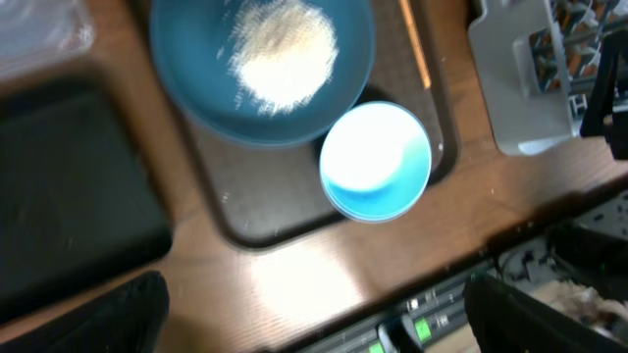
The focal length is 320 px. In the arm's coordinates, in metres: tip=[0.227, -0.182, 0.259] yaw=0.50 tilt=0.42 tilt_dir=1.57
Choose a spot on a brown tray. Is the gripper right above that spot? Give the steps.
Brown tray: pixel (271, 204)
Going straight down, the gripper lands at: (265, 186)
Error right in the picture ≈ 0.006 m
Error up in the picture ≈ -0.019 m
Picture right, in the arm's axes = (cos(yaw), sin(yaw)) = (cos(0.50), sin(0.50)) = (0.878, 0.479)
Picture up, in the arm's axes = (-sin(yaw), cos(yaw)) = (-0.479, 0.878)
Move = error right * picture right + error up * picture up = 0.006 * (0.878, 0.479) + (-0.019) * (-0.479, 0.878) = (0.014, -0.014) m
Goal = tip + move = (0.227, -0.182) + (0.014, -0.014) = (0.241, -0.196) m
Distance to move = sqrt(0.014^2 + (-0.014)^2) = 0.01980 m
Lined up (within 0.02 m)? 0.01980 < 0.02, so yes
